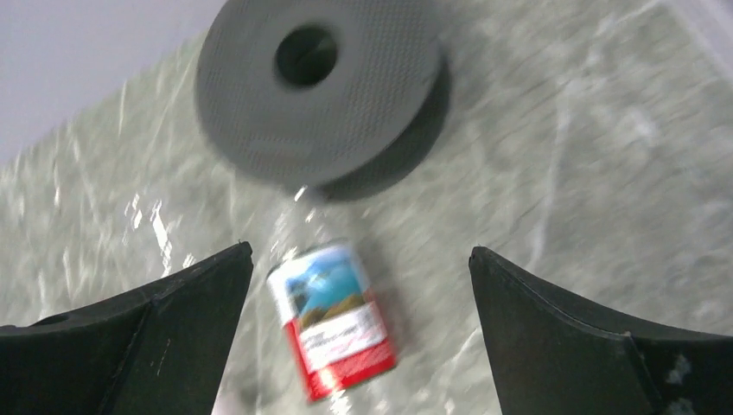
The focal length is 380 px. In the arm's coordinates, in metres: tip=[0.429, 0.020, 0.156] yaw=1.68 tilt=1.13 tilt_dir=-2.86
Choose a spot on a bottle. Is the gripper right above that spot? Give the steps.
Bottle: at (332, 322)
Spot straight below the gripper: (433, 271)
Error right in the picture ≈ -0.056 m
Error up in the picture ≈ -0.034 m
Picture right, in the arm's axes = (cos(yaw), sin(yaw)) = (cos(1.68), sin(1.68)) = (-0.109, 0.994)
Picture up, in the arm's axes = (-sin(yaw), cos(yaw)) = (-0.994, -0.109)
Move = error right × picture right + error up × picture up = -0.056 × (-0.109, 0.994) + (-0.034) × (-0.994, -0.109) = (0.040, -0.052) m
Goal = tip + move = (0.429, 0.020) + (0.040, -0.052) = (0.469, -0.032) m
Distance to move = √(0.040² + (-0.052)²) = 0.066 m
Lined up (within 0.02 m)? 0.066 ≥ 0.02, so no
